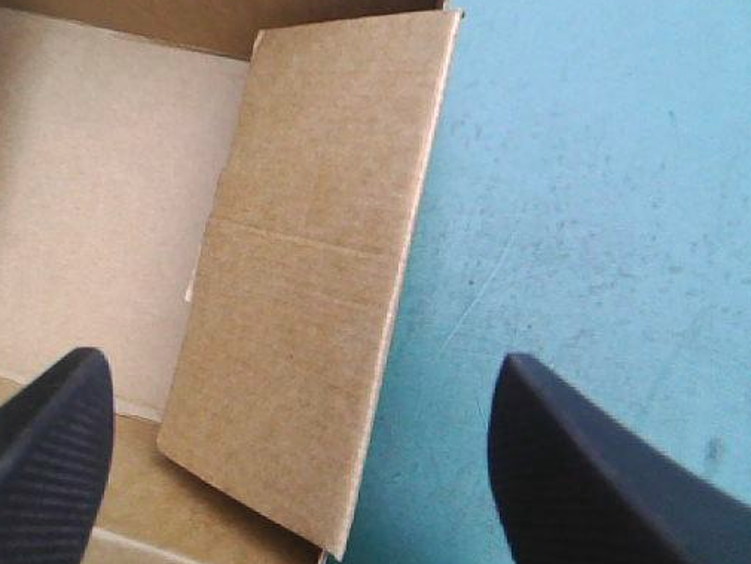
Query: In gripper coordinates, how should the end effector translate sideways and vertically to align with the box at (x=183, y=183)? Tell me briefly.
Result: You'd move 6 centimetres left and 4 centimetres down.
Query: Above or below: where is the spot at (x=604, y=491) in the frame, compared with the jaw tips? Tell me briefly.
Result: In the frame, the spot at (x=604, y=491) is below the jaw tips.
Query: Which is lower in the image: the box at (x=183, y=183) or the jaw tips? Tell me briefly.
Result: In the image, the jaw tips appear lower than the box at (x=183, y=183).
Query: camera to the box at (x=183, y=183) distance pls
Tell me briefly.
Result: Depth: 36 centimetres.
